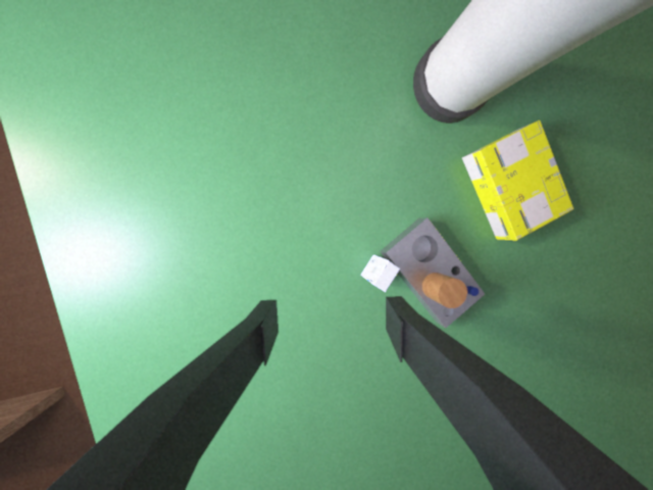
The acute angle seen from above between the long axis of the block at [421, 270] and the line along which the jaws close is 52°.
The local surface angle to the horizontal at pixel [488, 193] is 90°.
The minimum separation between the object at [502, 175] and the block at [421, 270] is 63 millimetres.
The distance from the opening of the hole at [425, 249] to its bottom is 17 millimetres.
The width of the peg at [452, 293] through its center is 31 millimetres.
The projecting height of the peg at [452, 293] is 36 millimetres.
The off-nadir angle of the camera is 8°.
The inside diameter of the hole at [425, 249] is 31 millimetres.
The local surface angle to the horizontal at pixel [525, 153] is 0°.
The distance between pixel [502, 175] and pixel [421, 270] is 138 millimetres.
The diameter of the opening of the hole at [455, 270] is 11 millimetres.
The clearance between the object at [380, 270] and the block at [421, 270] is 4 millimetres.
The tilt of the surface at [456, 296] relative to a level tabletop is 0°.
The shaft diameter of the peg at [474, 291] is 10 millimetres.
